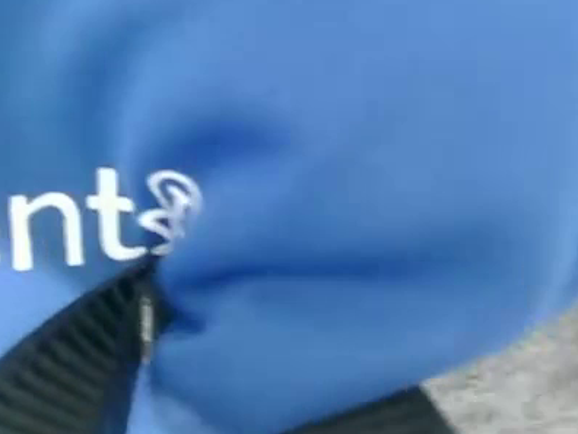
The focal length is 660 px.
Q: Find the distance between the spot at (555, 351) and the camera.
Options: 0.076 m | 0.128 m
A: 0.128 m
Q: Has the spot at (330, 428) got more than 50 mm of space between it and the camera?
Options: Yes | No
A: Yes
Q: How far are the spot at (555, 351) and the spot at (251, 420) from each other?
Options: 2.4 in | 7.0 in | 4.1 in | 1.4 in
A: 2.4 in
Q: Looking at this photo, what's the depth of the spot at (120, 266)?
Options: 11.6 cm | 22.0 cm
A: 11.6 cm
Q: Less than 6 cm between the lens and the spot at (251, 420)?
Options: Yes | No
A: No
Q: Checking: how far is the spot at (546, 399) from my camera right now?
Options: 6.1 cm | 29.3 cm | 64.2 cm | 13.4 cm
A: 13.4 cm
